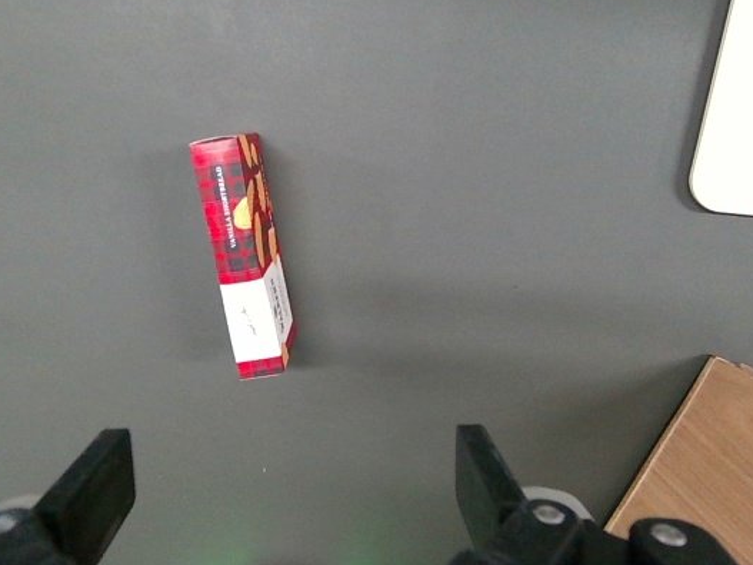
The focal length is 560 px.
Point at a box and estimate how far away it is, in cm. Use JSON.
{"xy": [227, 162], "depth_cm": 46.1}
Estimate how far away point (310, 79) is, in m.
0.537
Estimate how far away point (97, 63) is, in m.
0.537
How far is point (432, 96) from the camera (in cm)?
53.8
